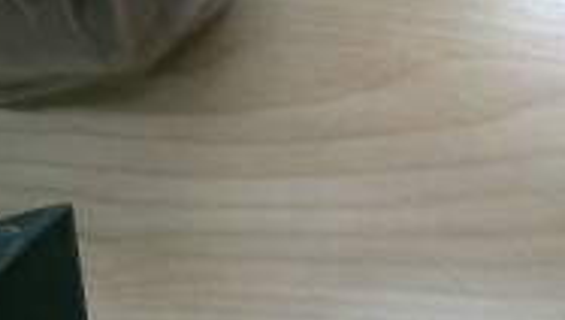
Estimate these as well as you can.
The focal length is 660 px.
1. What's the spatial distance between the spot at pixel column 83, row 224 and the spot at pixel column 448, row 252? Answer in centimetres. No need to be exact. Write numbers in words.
Eight centimetres
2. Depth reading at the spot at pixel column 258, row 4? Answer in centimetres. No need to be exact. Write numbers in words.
Twenty centimetres
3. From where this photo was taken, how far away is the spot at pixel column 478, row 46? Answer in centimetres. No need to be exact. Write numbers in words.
Seventeen centimetres
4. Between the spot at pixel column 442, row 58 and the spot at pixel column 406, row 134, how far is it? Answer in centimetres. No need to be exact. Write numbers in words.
Three centimetres
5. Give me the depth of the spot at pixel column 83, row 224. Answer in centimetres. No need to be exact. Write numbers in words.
Sixteen centimetres
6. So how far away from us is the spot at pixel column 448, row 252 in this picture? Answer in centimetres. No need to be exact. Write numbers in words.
Thirteen centimetres
